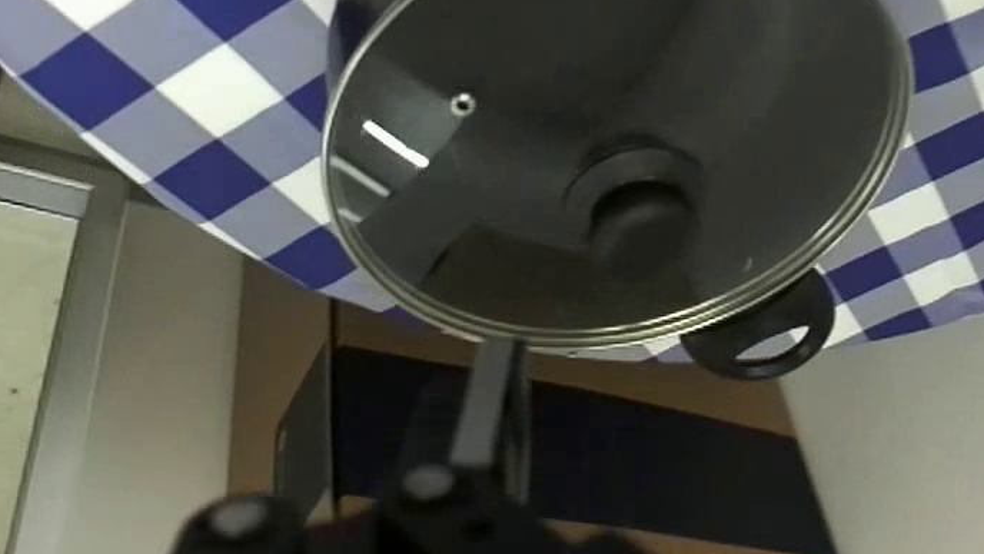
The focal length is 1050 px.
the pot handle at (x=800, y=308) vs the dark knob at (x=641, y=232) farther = the pot handle
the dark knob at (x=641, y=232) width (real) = 4.1 centimetres
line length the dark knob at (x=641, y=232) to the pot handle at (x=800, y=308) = 17.1 centimetres
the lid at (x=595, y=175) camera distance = 40.6 centimetres
